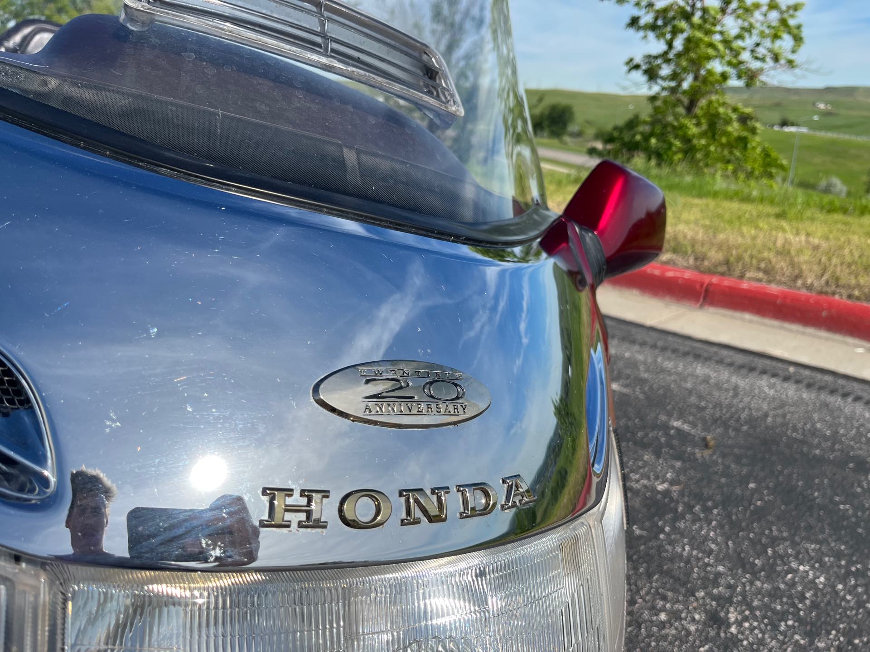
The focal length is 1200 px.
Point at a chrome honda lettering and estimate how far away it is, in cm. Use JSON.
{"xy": [383, 504], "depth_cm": 49.7}
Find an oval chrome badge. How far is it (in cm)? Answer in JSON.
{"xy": [402, 395], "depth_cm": 52.2}
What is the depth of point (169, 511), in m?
0.473
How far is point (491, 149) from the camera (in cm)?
77.9
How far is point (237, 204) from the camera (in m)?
0.567
